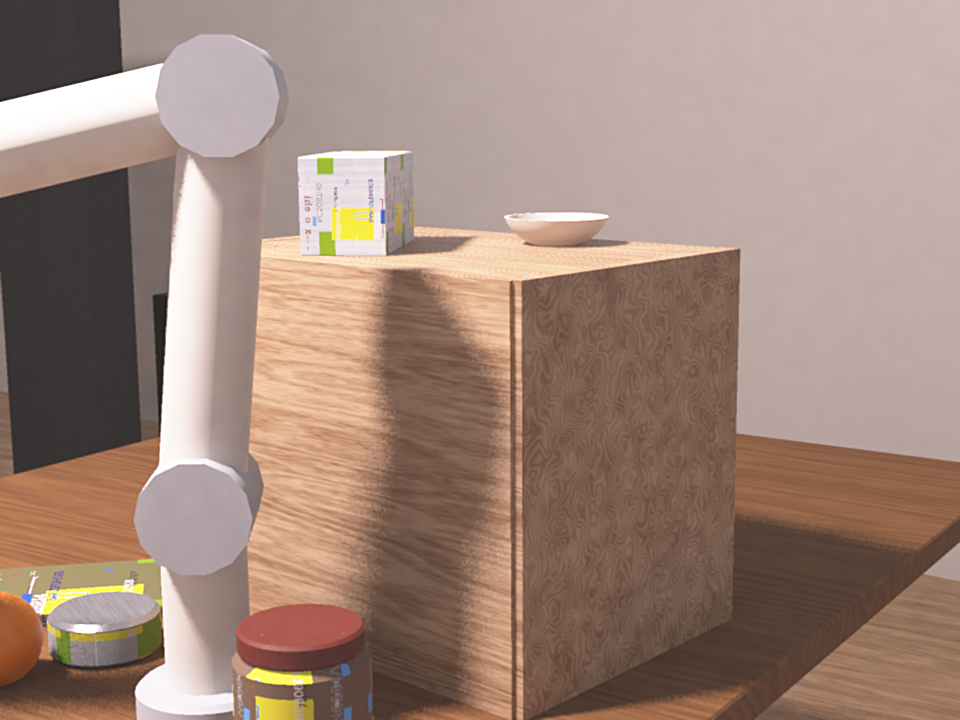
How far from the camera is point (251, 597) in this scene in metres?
1.165

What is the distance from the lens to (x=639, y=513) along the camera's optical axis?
1.062 meters

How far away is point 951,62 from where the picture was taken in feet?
10.474

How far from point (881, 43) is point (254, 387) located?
2.530m

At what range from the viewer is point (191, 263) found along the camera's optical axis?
900 mm

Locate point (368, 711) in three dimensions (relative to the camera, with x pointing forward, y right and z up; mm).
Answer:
(840, -65, -205)

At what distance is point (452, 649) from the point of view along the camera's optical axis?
3.336 ft

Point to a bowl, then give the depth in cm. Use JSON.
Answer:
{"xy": [556, 228], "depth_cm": 113.5}

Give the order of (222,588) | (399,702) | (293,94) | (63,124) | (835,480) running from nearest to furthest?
1. (63,124)
2. (222,588)
3. (399,702)
4. (835,480)
5. (293,94)

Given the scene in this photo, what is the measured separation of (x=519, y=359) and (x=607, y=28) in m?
2.934

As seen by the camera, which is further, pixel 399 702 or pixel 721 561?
pixel 721 561

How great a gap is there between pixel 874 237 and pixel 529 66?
1080mm

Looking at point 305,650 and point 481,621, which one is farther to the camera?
point 481,621

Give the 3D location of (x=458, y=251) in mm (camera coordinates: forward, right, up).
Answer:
(1125, -17, 85)

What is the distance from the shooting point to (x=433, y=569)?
101.9 cm

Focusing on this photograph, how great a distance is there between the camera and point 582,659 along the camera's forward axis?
3.375ft

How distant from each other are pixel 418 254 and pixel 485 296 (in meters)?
0.168

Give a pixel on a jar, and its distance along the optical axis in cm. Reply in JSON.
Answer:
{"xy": [302, 665], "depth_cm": 80.8}

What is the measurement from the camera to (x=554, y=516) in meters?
0.986
